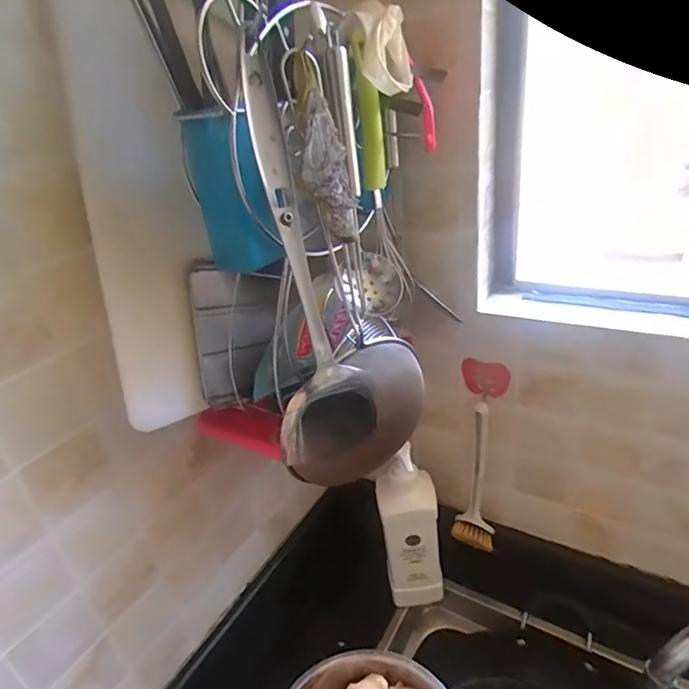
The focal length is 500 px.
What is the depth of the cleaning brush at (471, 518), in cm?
69.3
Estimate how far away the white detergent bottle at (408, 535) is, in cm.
71.9
